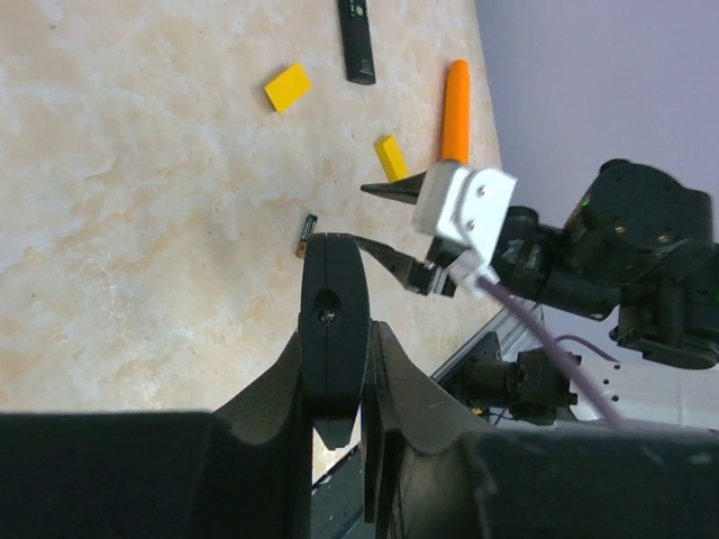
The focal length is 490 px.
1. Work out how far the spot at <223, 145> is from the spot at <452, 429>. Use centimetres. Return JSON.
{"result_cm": 35.0}
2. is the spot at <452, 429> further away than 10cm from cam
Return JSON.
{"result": false}
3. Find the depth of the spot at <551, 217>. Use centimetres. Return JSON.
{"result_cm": 84.4}
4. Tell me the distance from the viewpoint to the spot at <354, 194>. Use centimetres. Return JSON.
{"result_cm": 50.8}
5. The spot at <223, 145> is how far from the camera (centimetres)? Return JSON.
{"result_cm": 38.4}
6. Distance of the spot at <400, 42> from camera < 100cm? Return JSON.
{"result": true}
